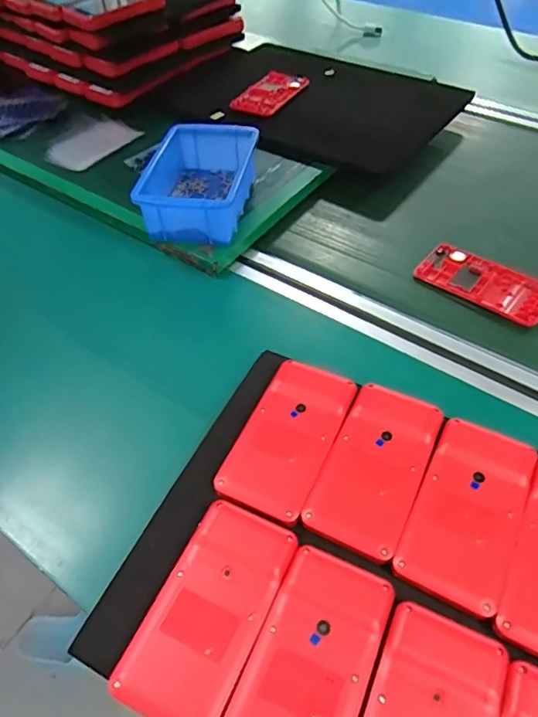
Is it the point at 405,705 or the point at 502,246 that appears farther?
the point at 502,246

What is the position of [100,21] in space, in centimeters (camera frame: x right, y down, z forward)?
(-20.8, -41.5, 64.2)

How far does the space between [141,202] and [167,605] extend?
351 millimetres

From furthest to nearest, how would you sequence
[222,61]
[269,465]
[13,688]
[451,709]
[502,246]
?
[13,688] → [222,61] → [502,246] → [269,465] → [451,709]

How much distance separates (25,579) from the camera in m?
1.12

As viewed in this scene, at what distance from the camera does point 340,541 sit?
0.33 meters

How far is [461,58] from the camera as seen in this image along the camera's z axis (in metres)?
1.09

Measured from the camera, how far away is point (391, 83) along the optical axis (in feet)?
2.44

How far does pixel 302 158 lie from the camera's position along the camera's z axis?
0.62 m

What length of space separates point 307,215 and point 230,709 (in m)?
0.47

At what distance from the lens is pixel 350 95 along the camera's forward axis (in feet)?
2.35

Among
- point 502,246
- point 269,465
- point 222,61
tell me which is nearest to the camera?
point 269,465

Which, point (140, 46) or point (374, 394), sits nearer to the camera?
point (374, 394)

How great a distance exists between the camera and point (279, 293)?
0.52 meters

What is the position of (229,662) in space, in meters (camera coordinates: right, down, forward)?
(-0.021, 0.166, 0.284)

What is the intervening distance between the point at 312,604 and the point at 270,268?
326 mm

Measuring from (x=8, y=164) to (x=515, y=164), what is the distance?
2.045 feet

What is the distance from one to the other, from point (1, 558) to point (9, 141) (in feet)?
2.87

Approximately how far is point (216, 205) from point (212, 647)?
0.36 metres

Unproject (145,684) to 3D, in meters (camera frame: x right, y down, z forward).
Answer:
(-0.066, 0.175, 0.280)

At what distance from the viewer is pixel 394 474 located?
1.144 feet

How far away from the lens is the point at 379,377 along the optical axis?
1.582 ft

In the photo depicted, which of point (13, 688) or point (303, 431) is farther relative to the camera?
point (13, 688)
